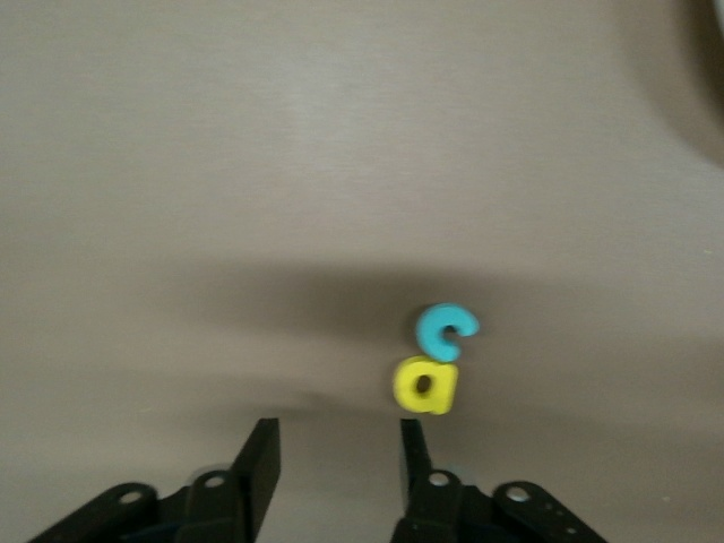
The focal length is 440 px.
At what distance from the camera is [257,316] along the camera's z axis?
197 millimetres

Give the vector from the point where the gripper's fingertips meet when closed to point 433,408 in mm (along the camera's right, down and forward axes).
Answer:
(41, -2, 34)

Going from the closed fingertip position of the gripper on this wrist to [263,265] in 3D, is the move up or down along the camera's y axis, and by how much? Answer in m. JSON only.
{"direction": "up", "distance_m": 0.067}

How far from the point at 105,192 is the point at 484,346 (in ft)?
0.593

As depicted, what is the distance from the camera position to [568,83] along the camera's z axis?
0.598 ft

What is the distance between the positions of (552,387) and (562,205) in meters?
0.084

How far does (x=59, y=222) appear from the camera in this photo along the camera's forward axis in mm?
190

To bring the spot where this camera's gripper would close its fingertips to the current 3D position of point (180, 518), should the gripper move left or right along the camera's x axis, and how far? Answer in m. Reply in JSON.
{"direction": "left", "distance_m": 0.034}

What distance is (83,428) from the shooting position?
0.205 m

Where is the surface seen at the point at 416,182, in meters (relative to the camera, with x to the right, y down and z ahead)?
(0.022, -0.040, 0.188)

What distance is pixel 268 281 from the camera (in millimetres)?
195

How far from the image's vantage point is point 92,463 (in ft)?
0.682

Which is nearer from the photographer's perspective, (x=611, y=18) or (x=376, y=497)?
(x=611, y=18)

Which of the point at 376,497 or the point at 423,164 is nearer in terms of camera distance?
the point at 423,164

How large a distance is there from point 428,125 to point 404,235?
48 millimetres

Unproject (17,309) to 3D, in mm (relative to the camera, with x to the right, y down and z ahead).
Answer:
(-157, 15, 196)

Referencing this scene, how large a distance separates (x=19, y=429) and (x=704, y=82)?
0.342 m

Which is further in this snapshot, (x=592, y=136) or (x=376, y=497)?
(x=376, y=497)

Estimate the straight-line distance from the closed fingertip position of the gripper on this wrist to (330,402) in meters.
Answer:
0.040

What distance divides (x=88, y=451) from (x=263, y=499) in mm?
121

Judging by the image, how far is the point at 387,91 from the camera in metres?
0.182

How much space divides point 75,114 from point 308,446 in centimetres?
17.8

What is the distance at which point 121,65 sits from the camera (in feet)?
0.589

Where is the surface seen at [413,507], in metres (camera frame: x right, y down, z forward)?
(0.011, 0.053, 0.101)

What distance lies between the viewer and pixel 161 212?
0.621 ft
